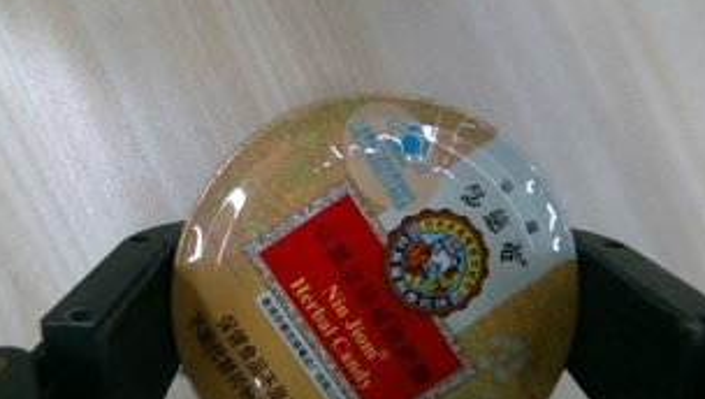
Let me know whether the candy tin at (374, 291) is farther from the camera than 20 cm. True or false?
false

Is it the spot at (599, 135) or the spot at (140, 314) that's farther from the camera?
the spot at (599, 135)

Find the depth of the spot at (328, 26).
around 11.8 cm

Of the two, the spot at (140, 212) and the spot at (497, 274), which one is farther back?
the spot at (140, 212)

How far is the spot at (495, 82) from me, looking through this camera?
around 12.4 cm

